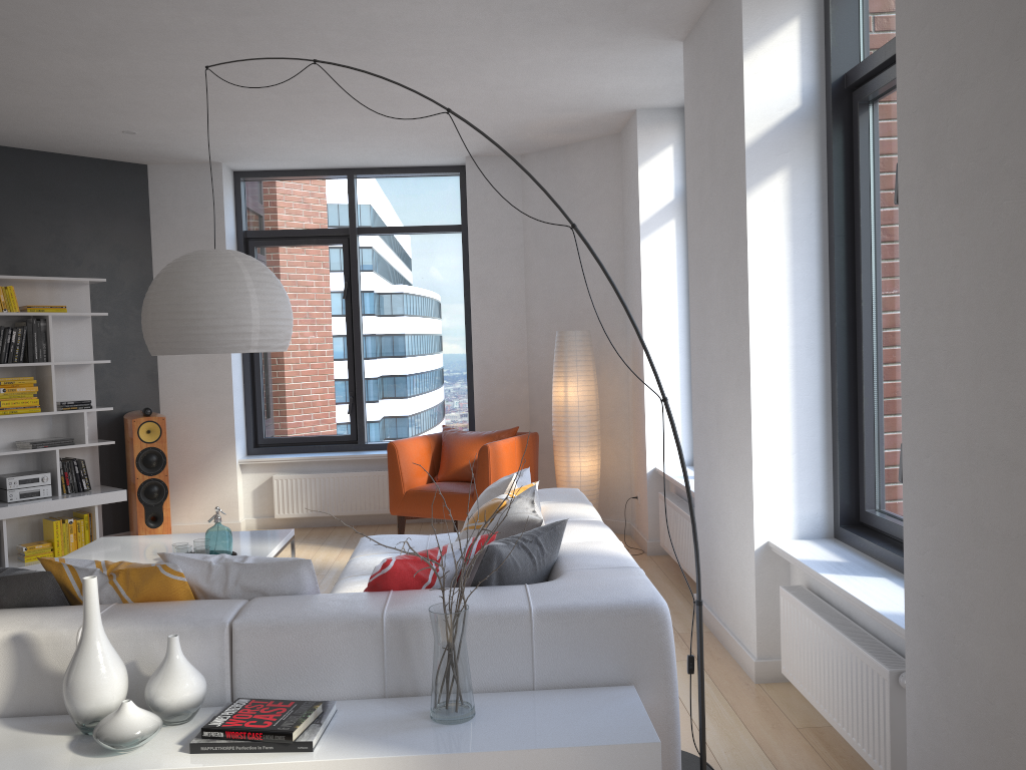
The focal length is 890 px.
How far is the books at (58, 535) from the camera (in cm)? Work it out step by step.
Opposite edges: (57, 518), (60, 556)
Real span ≈ 26.9 cm
Apparent span = √((60 - 57)² + (556 - 518)²) = 38 px
Distance = focal length × real span / apparent span = 890 × 26.9 / 38 = 630.0 cm
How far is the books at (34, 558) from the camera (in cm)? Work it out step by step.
Opposite edges: (17, 560), (54, 554)
Real span ≈ 26.2 cm
Apparent span = √((54 - 17)² + (560 - 554)²) = 37 px
Distance = focal length × real span / apparent span = 890 × 26.2 / 37 = 630.2 cm
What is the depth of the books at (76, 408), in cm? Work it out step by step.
Opposite edges: (57, 408), (92, 408)
Real span ≈ 25.1 cm
Apparent span = 92 - 57 = 35 px
Distance = focal length × real span / apparent span = 890 × 25.1 / 35 = 638.3 cm
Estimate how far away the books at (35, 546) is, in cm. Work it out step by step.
Opposite edges: (17, 548), (53, 546)
Real span ≈ 25.0 cm
Apparent span = √((53 - 17)² + (548 - 546)²) = 36 px
Distance = focal length × real span / apparent span = 890 × 25.0 / 36 = 618.1 cm
